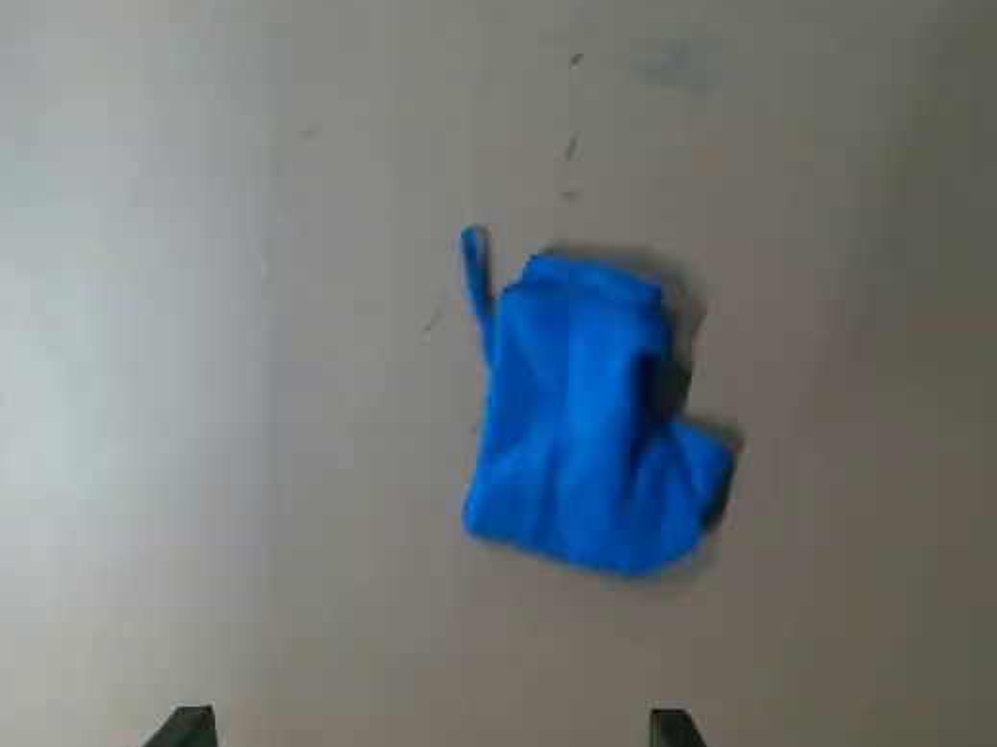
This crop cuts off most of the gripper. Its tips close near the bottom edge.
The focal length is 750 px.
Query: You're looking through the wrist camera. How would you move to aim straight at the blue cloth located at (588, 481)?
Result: 0.061 m right / 0.019 m up.
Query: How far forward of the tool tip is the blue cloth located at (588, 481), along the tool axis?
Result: 0.208 m.
